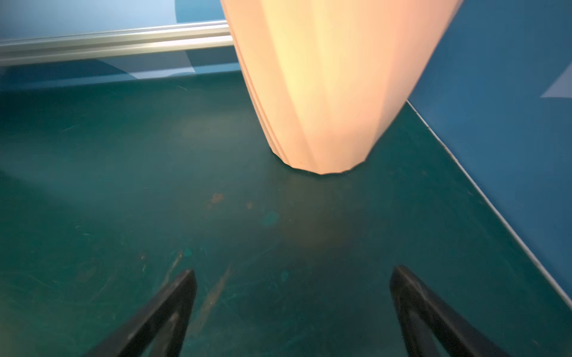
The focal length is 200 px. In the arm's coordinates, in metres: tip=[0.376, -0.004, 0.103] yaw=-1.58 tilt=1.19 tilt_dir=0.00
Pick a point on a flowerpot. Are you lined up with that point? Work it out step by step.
Flowerpot: pixel (325, 92)
Going straight down, the gripper lands at: (289, 310)
Offset right in the picture ≈ 0.031 m
Offset up in the picture ≈ 0.111 m
Picture right, in the arm's axes = (cos(yaw), sin(yaw)) = (cos(-1.58), sin(-1.58)) = (-0.009, -1.000)
Picture up, in the arm's axes = (-sin(yaw), cos(yaw)) = (1.000, -0.009)
Move = offset right · picture right + offset up · picture up = 0.031 · (-0.009, -1.000) + 0.111 · (1.000, -0.009) = (0.111, -0.032) m
Goal = tip + move = (0.376, -0.004) + (0.111, -0.032) = (0.487, -0.036) m
Length of the move = √(0.111² + (-0.032)²) = 0.116 m
Lined up (within 0.02 m)? 0.116 ≥ 0.02, so no
